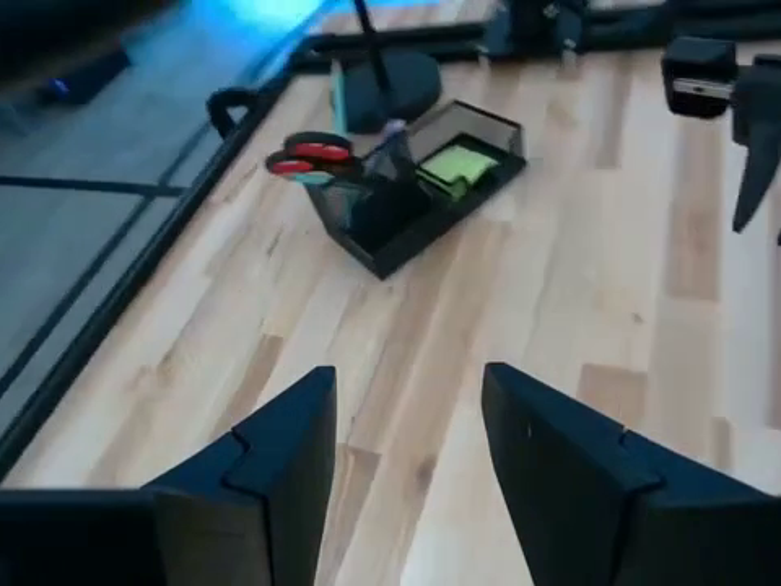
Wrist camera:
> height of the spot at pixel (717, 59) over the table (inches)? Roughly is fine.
8 in
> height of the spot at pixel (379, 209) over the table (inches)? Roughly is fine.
1 in
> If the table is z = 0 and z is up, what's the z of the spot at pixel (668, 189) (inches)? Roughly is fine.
0 in
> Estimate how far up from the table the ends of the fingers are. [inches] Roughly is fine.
12 in
